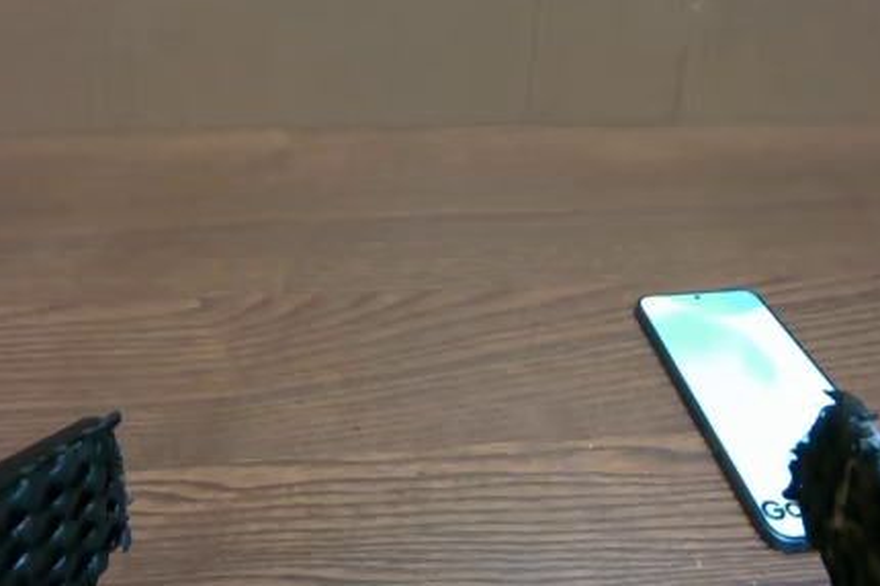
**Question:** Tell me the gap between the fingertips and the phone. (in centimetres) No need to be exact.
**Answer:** The gap is 29cm.

